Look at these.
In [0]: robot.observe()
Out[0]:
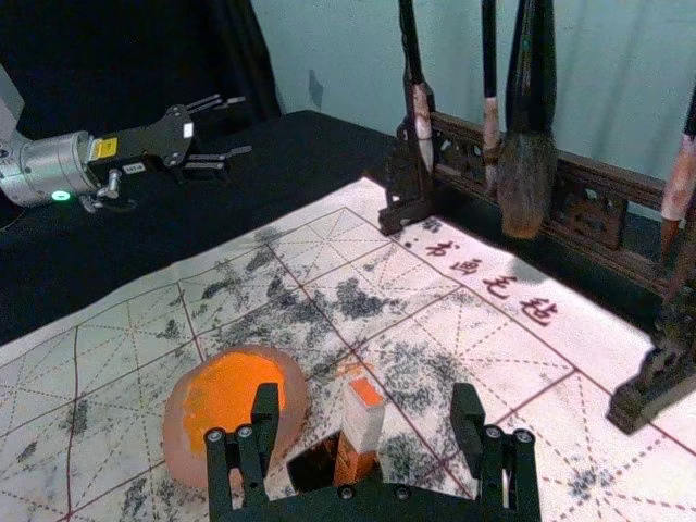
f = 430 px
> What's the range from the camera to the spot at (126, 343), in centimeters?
Estimated at 37.0 centimetres.
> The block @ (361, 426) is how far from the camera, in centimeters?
Its depth is about 17.9 centimetres.
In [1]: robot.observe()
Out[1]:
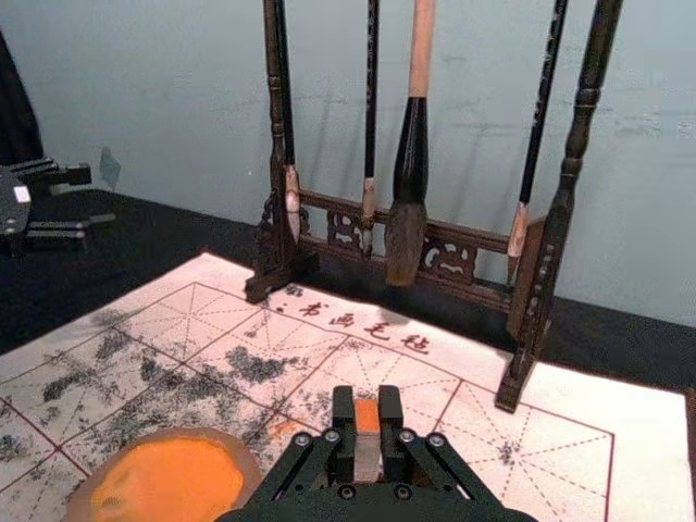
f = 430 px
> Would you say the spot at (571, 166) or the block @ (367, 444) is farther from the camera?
That would be the spot at (571, 166).
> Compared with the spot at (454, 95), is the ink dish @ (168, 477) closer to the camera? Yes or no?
Yes.
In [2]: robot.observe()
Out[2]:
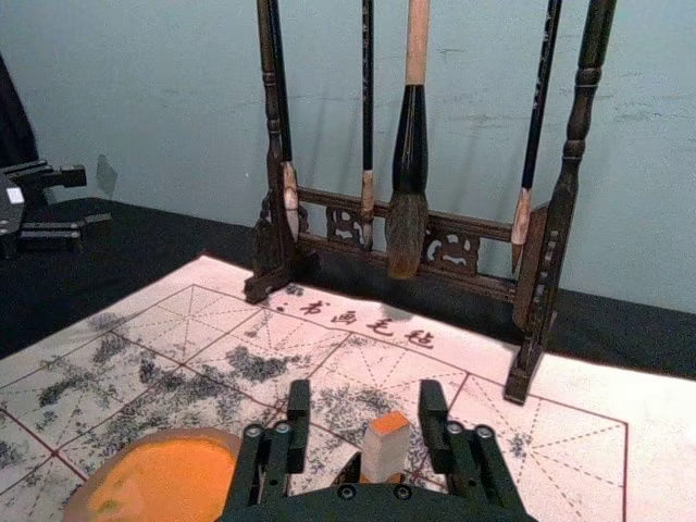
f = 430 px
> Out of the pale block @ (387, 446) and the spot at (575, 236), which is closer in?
The pale block @ (387, 446) is closer to the camera.
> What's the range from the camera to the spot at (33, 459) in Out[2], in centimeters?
Somewhere near 26.2 centimetres.
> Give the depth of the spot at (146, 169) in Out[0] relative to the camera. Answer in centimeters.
39.2 centimetres, roughly.
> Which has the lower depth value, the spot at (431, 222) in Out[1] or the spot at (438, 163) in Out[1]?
The spot at (431, 222) in Out[1] is closer to the camera.
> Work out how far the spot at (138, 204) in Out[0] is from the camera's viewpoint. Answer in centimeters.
It's about 63.3 centimetres away.
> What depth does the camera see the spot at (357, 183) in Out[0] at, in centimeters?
The spot at (357, 183) in Out[0] sits about 52.5 centimetres away.
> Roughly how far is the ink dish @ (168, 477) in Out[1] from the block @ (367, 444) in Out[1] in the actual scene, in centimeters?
Close to 15.3 centimetres.
